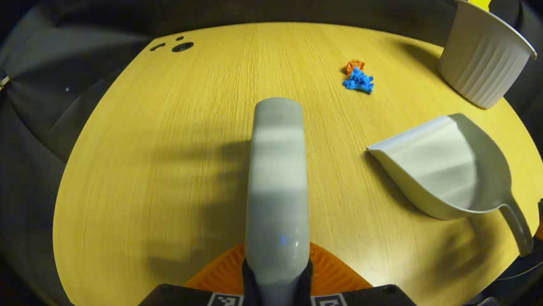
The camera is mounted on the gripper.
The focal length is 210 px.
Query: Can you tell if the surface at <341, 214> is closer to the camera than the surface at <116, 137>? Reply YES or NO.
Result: YES
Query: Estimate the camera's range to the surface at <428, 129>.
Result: The camera is 23.1 cm from the surface at <428, 129>.
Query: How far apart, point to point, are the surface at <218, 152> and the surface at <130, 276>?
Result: Around 19.5 cm, point to point.
